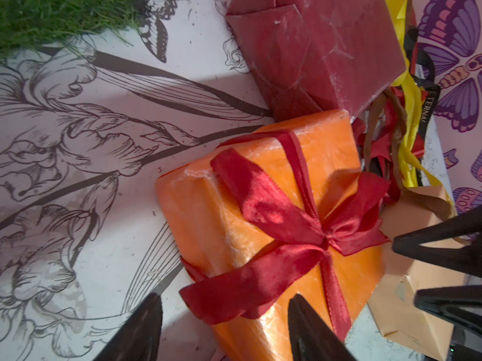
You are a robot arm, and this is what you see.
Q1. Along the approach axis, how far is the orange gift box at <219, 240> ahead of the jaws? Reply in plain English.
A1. Measured along the approach axis, the fingertips are short of the orange gift box at <219, 240> by 2.1 centimetres.

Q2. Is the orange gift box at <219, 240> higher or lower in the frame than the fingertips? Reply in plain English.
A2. The orange gift box at <219, 240> is higher in the frame.

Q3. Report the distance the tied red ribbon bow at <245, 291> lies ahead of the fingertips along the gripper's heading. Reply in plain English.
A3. Counting only the direction the gripper points, the tied red ribbon bow at <245, 291> is ahead of the jaw tips by 0.8 centimetres.

